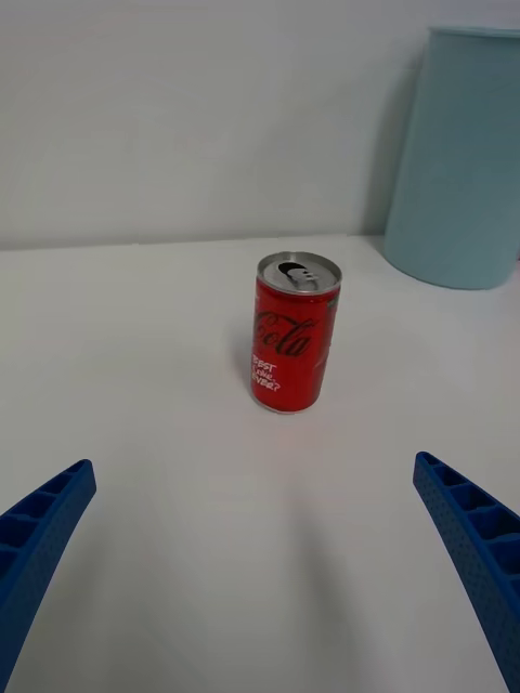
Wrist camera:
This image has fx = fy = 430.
(1) For my depth test, please say which of the spot at 147,497 and the spot at 428,576 is the farther object.
Solution: the spot at 147,497
(2) For my depth test, please say which of the spot at 116,535 and the spot at 285,677 is the farther object.
Solution: the spot at 116,535
(3) For my depth test, please say which of the spot at 141,531 and the spot at 374,432 is the farther object.
Solution: the spot at 374,432
(4) Please tell me the depth of the spot at 155,23 as seen from the camera.
Solution: 39.4 cm
(5) Q: distance between the spot at 116,535 and the spot at 428,576?
Solution: 15.8 cm
(6) Based on this photo, what's the distance between the spot at 141,531 and the spot at 147,497?
Solution: 2.1 cm
